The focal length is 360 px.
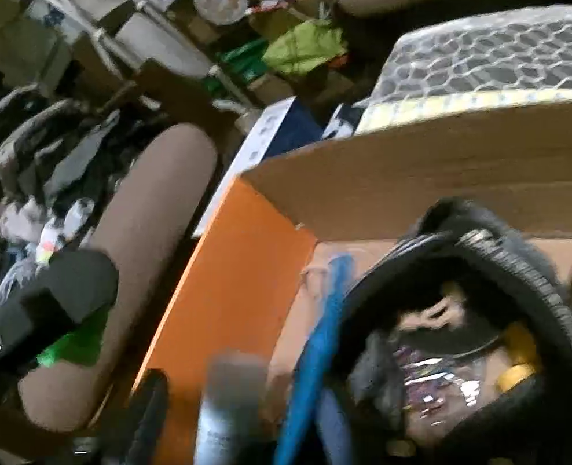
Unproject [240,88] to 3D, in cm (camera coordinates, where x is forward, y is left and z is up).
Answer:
(114.9, 14.2, 49.9)

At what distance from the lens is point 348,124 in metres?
0.812

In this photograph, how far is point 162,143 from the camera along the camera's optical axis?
739mm

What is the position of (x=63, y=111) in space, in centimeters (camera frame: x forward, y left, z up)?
(74.0, 54.3, 33.0)

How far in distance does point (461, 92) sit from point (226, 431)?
344mm

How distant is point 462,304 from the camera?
154 mm

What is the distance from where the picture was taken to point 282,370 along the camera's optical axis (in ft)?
0.768

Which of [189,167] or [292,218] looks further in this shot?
[189,167]

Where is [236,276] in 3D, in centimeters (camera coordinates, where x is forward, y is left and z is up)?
(23.1, 3.2, -2.9)

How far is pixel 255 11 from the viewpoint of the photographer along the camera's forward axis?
3.545 ft

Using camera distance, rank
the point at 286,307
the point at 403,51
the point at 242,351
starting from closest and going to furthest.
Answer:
the point at 242,351 → the point at 286,307 → the point at 403,51

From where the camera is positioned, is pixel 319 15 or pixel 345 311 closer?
pixel 345 311

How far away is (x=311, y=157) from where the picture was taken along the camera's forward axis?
21.3 cm

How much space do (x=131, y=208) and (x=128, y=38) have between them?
1.082m

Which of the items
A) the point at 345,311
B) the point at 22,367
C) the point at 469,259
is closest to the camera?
the point at 22,367

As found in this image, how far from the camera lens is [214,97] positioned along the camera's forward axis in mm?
1169

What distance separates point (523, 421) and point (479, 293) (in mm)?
64

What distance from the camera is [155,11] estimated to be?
35.75 inches

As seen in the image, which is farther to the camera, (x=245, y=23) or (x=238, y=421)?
(x=245, y=23)

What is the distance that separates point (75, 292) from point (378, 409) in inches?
5.30

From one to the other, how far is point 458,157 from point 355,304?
3.90 inches

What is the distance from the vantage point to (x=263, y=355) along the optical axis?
242 mm

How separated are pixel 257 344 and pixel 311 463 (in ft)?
0.369
